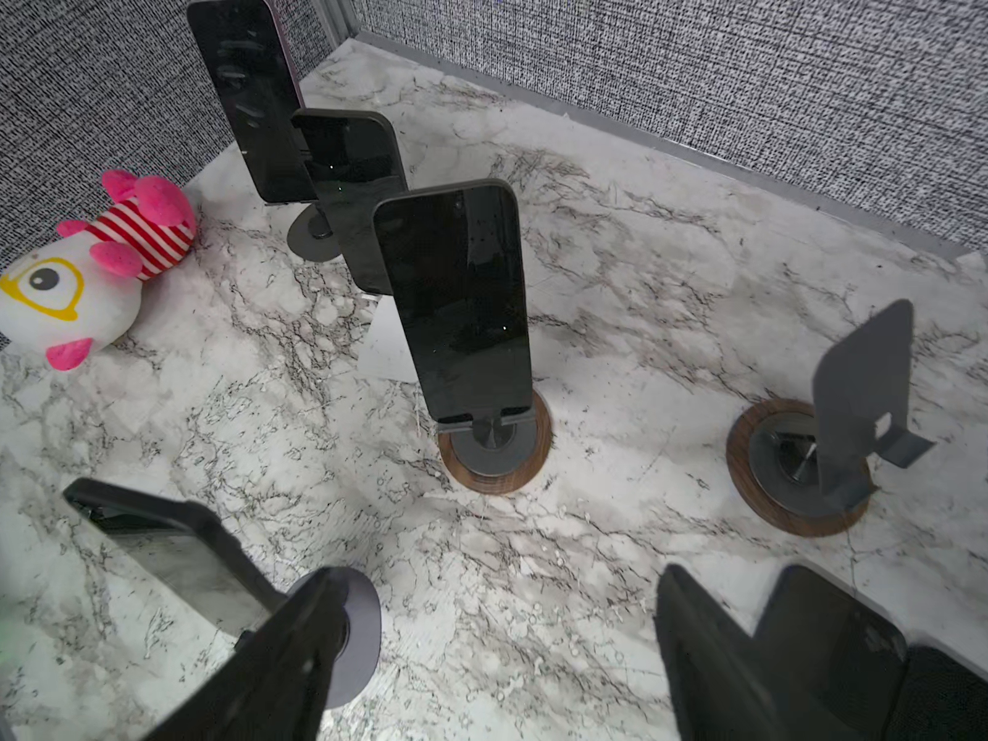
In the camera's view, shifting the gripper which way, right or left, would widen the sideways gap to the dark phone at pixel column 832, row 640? left
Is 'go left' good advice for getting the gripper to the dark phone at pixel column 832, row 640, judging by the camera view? no
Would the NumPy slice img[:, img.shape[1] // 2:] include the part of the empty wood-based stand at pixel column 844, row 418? yes
